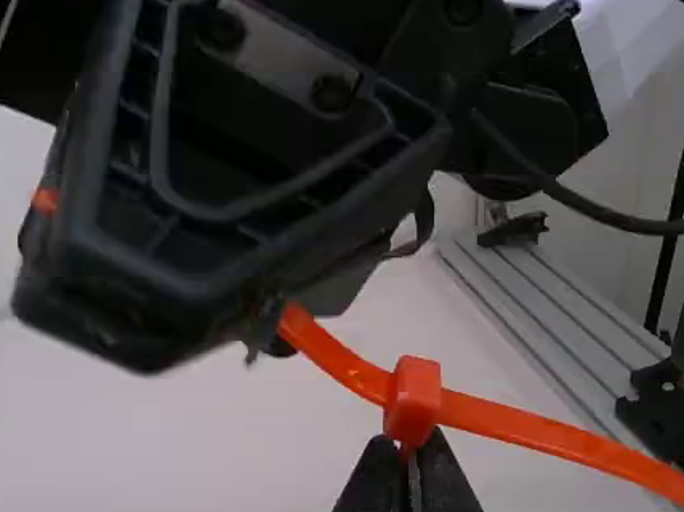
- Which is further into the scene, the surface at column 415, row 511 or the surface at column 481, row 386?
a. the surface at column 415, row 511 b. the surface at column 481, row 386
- b
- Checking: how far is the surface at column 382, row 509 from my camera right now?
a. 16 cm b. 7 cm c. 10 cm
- b
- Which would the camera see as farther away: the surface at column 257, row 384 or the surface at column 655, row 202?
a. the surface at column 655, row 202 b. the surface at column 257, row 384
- a
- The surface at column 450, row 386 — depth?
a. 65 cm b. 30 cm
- a
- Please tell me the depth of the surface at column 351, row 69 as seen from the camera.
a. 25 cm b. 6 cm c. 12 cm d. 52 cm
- c
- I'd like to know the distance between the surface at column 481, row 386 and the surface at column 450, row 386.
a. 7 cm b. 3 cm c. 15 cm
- b
